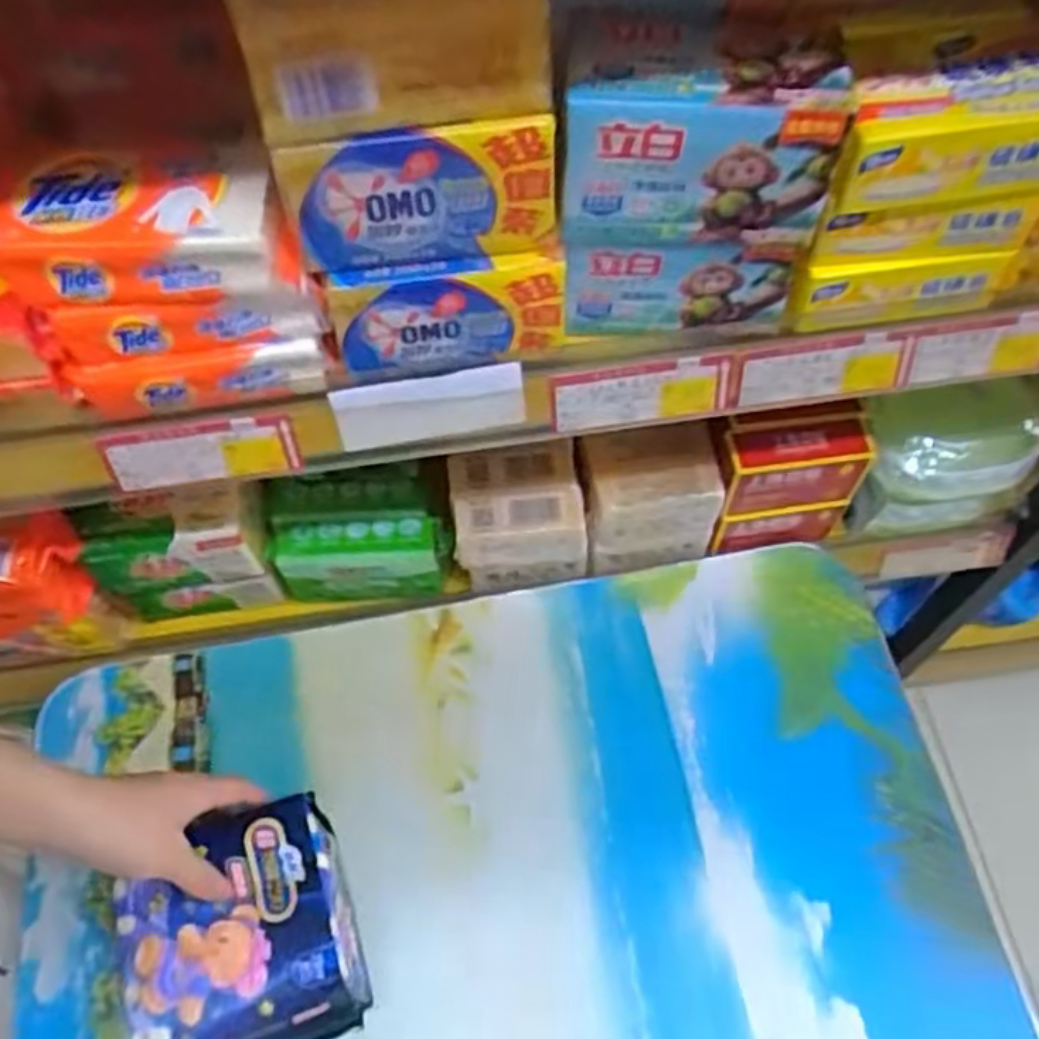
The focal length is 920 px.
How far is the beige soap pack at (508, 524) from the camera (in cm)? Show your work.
Edges: (508, 448), (527, 585)
True span ≈ 9.9 cm
Span in the image = √((527 - 508)² + (585 - 448)²) = 138 px
Distance = focal length × true span / span in the image = 920 × 9.9 / 138 = 66.0 cm
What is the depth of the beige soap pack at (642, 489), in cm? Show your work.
Edges: (586, 505), (724, 488)
True span ≈ 10.0 cm
Span in the image = √((724 - 586)² + (505 - 488)²) = 139 px
Distance = focal length × true span / span in the image = 920 × 10.0 / 139 = 66.2 cm
